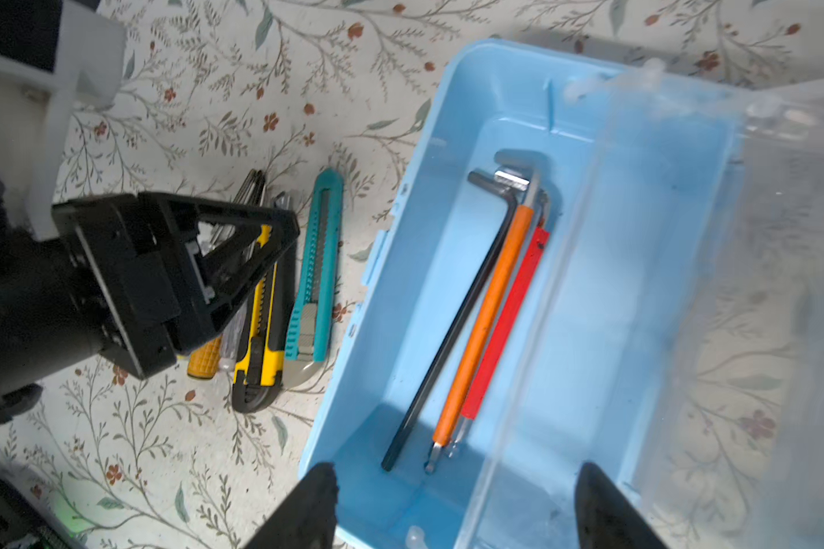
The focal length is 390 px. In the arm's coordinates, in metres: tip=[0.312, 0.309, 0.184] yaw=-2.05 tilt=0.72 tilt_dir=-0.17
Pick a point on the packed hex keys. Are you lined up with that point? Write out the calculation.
Packed hex keys: pixel (485, 311)
Where the gripper would land if it went straight down: (517, 403)
Offset right in the image ≈ -0.018 m
Offset up in the image ≈ 0.055 m
Image right, in the arm's axes = (cos(yaw), sin(yaw)) = (cos(-2.05), sin(-2.05)) = (-0.461, -0.887)
Image up, in the arm's axes = (-sin(yaw), cos(yaw)) = (0.887, -0.461)
Move = offset right × image right + offset up × image up = -0.018 × (-0.461, -0.887) + 0.055 × (0.887, -0.461) = (0.057, -0.009) m
Target = tip + move = (0.312, 0.309) + (0.057, -0.009) = (0.369, 0.300) m
Distance to move = √(0.057² + (-0.009)²) = 0.058 m
Lined up (within 0.02 m)? 0.058 ≥ 0.02, so no
